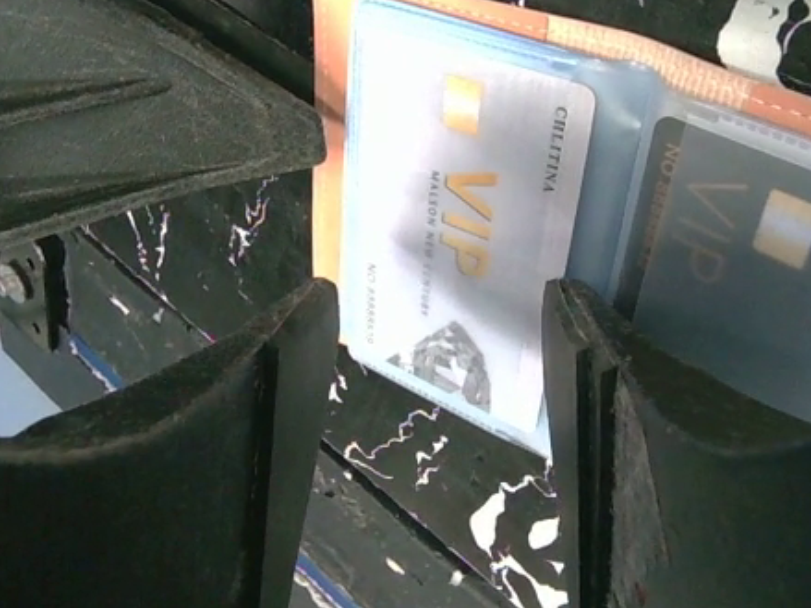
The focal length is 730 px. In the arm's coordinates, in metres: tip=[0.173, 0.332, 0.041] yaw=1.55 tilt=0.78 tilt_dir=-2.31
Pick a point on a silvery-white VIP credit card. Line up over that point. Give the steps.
Silvery-white VIP credit card: at (466, 141)
Going straight down, the gripper lands at: (470, 269)
Gap right in the picture ~ -0.001 m
Gap up in the picture ~ 0.029 m
Picture right, in the arm's axes = (cos(yaw), sin(yaw)) = (cos(1.55), sin(1.55)) = (0.021, 1.000)
Picture up, in the arm's axes = (-sin(yaw), cos(yaw)) = (-1.000, 0.021)
Move = gap right * picture right + gap up * picture up = -0.001 * (0.021, 1.000) + 0.029 * (-1.000, 0.021) = (-0.029, 0.000) m
Target = tip + move = (0.173, 0.332) + (-0.029, 0.000) = (0.144, 0.332) m
Length of the move = sqrt((-0.029)**2 + 0.000**2) = 0.029 m
Lined up already (within 0.02 m)? 0.029 >= 0.02, so no
